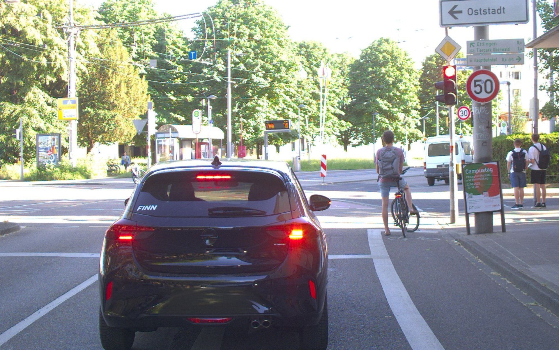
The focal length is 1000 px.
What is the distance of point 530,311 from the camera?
31.7ft

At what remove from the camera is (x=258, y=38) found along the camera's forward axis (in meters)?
75.2

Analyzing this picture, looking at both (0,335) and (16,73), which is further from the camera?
(16,73)

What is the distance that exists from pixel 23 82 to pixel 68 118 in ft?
23.3

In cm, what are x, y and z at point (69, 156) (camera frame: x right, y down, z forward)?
(-1173, -81, 5616)

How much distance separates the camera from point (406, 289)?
36.0 feet

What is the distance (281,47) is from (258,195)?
68109mm

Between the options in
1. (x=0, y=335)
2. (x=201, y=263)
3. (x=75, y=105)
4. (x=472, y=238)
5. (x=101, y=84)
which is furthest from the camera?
(x=101, y=84)

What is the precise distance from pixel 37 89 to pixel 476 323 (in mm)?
53930

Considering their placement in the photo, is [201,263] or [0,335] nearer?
[201,263]

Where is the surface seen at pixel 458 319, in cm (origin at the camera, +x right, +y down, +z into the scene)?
(164, 133, 905)

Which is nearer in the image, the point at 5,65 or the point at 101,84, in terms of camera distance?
the point at 5,65

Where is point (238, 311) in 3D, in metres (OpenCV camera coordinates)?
(-0.27, 0.96, 6.87)

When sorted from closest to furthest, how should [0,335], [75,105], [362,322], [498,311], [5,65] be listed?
[0,335] < [362,322] < [498,311] < [75,105] < [5,65]

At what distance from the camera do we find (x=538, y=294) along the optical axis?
10383mm

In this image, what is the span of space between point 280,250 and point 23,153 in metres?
55.7

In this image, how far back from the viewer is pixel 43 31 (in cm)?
5804

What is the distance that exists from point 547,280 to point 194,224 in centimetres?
525

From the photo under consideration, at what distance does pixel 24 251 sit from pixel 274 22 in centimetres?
6120

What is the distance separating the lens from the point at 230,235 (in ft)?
22.7

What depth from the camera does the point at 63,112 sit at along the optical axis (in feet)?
199

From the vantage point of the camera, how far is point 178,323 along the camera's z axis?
22.6 ft

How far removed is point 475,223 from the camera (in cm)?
2080
